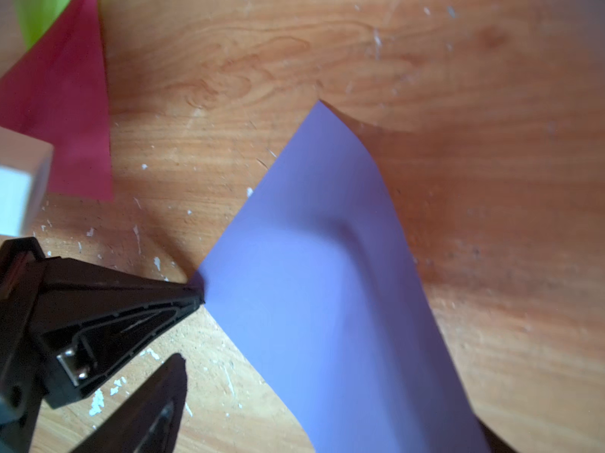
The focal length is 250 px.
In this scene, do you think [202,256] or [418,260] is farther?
[202,256]

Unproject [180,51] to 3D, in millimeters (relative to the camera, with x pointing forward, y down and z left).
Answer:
(154, -103, 77)

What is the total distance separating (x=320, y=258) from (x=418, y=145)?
0.07m

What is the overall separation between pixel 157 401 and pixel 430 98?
0.502ft

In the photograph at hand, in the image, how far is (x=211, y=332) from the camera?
179 millimetres

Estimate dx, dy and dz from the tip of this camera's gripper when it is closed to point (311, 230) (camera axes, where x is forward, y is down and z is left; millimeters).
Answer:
(49, -47, -9)

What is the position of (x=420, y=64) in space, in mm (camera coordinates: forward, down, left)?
(119, -70, -54)

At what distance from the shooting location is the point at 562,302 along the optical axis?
4.64 inches

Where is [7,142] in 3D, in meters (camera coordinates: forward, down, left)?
(0.089, -0.029, 0.111)

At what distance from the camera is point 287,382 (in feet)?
0.54

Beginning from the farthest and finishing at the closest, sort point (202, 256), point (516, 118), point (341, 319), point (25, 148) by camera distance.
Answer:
point (202, 256), point (341, 319), point (516, 118), point (25, 148)

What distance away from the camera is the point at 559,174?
0.11 meters

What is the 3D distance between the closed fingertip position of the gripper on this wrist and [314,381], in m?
0.08

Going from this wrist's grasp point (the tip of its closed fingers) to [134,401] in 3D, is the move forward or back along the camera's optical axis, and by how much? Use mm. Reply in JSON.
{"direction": "back", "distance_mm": 27}

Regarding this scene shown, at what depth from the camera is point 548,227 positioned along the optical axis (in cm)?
11.5

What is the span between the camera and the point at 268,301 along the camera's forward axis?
16.1 cm

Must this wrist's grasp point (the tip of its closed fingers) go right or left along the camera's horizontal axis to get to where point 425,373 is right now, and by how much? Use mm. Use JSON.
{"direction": "right", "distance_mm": 42}

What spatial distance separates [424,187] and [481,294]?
0.06 meters

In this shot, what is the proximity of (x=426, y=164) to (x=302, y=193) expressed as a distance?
0.209 ft

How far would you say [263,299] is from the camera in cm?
16.2

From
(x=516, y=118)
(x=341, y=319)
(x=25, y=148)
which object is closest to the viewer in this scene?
(x=25, y=148)

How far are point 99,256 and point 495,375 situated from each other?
0.908 feet

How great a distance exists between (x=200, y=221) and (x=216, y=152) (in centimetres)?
4.4

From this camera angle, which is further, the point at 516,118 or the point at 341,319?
the point at 341,319

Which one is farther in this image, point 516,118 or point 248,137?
point 248,137

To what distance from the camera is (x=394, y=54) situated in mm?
122

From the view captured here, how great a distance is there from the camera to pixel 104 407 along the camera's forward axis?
0.23 m
